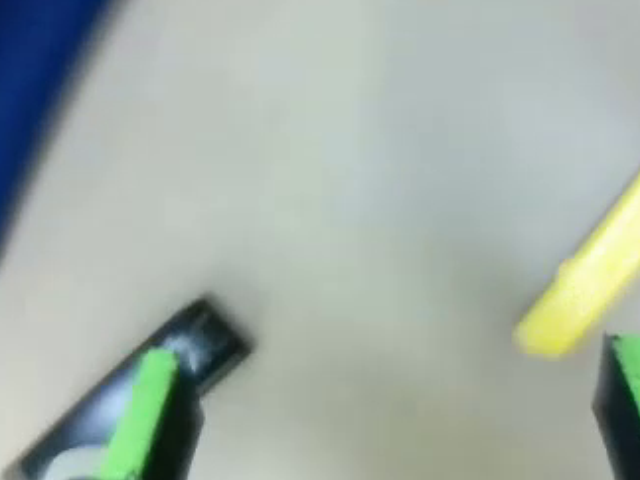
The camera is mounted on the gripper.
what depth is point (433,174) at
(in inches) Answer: around 11.5 inches
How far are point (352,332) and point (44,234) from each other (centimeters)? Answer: around 14.9 centimeters
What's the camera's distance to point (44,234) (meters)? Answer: around 0.320 meters
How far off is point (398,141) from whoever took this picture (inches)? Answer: around 11.5 inches
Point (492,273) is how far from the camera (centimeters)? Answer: around 29.0 centimeters
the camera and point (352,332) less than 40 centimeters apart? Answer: yep
